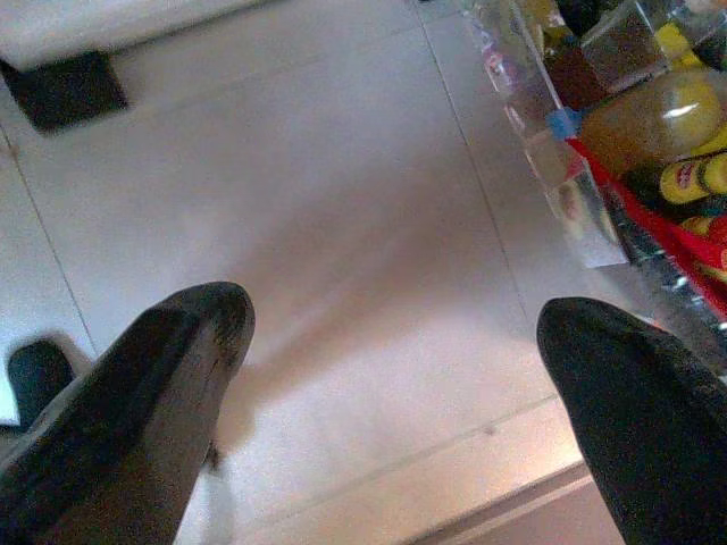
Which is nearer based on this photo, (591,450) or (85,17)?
(591,450)

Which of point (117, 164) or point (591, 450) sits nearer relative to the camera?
point (591, 450)

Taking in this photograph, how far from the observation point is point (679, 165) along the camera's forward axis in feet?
1.44

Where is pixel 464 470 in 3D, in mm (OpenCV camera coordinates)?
(152, 308, 694)

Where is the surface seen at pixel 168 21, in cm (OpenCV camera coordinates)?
(-25.1, -31.7, 58.9)

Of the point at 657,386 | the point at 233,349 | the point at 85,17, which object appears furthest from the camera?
the point at 85,17

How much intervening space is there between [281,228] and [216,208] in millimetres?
91

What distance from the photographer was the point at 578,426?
3.56 inches

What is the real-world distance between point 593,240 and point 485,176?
17.0cm

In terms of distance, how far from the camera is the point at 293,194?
63.8cm

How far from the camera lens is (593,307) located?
0.09 meters

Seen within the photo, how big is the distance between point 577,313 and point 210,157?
603 millimetres

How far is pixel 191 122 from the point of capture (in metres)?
0.61

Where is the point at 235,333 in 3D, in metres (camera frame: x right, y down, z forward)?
(-0.026, 0.013, 0.092)

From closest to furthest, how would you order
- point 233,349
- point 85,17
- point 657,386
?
point 657,386, point 233,349, point 85,17

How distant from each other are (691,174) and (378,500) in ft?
1.90

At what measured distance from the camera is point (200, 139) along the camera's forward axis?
2.014ft

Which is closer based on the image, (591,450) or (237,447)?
(591,450)

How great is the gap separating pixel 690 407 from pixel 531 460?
727 mm

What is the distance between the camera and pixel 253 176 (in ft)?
2.06

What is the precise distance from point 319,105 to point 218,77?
13.7cm

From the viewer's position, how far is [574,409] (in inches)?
3.63

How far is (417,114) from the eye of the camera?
65.4 cm
